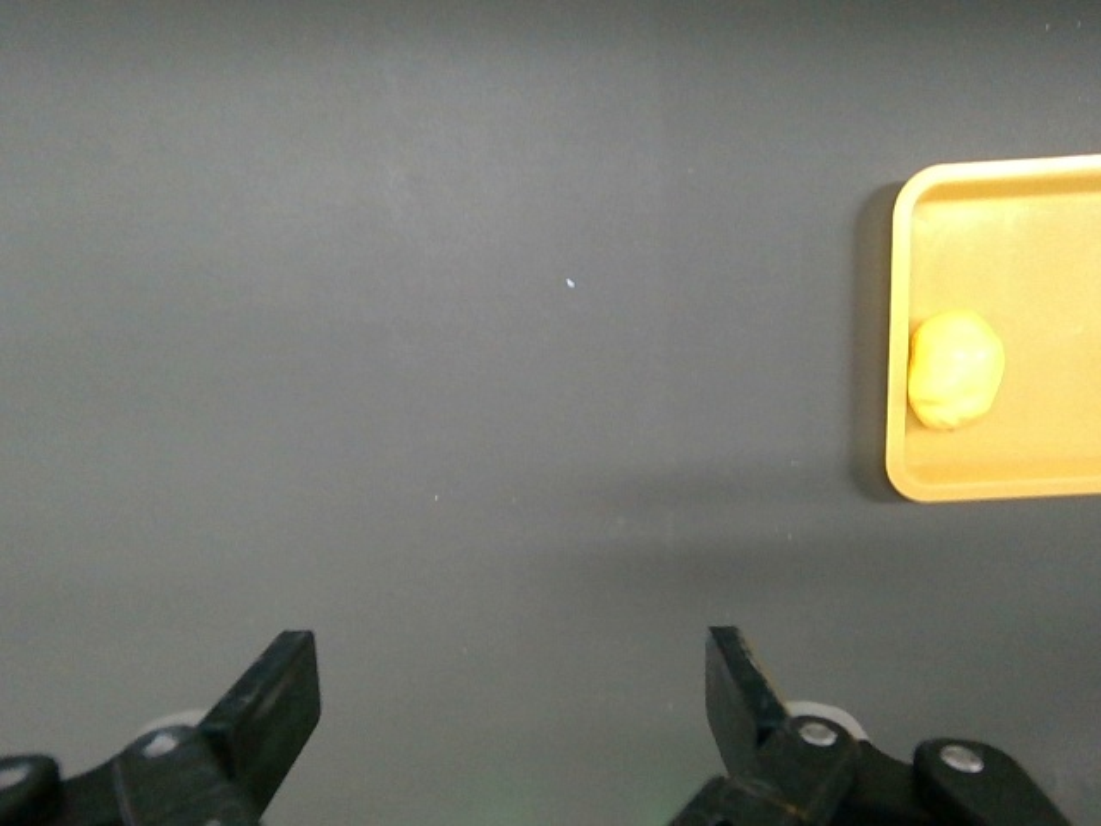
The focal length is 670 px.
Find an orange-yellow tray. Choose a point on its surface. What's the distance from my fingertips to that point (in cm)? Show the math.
Where the fingertips would meet: pixel (514, 672), depth ≈ 16.4 cm
Orange-yellow tray: pixel (995, 236), depth ≈ 53.1 cm
Ahead = object depth - fingertip depth = 53.1 - 16.4 = 36.7 cm
Right of the fingertips ≈ 36.3 cm
Down from the fingertips ≈ -21.0 cm
Straight-line distance = √(ahead² + right² + down²) = √(36.7² + 36.3² + (-21.0)²) = 55.7 cm
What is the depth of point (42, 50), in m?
0.52
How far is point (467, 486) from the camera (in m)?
0.57
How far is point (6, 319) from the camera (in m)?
0.56
